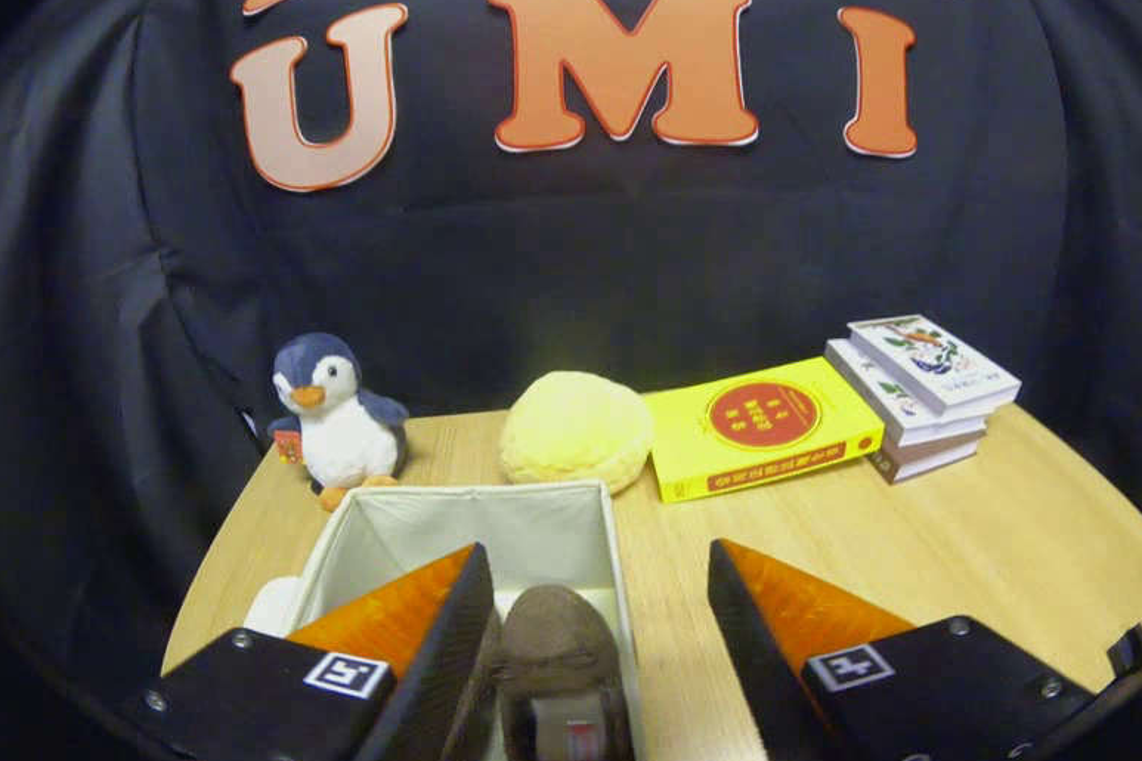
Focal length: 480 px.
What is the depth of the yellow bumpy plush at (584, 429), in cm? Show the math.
Real span: about 14.7 cm
Opposite edges: (506, 423), (652, 436)
Span in the image = sqrt((652 - 506)^2 + (436 - 423)^2) = 147 px
Depth = focal length * real span / span in the image = 480 * 14.7 / 147 = 48.0 cm
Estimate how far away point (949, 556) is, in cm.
34.4
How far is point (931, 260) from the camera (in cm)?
71.9
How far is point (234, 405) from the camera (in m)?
0.752
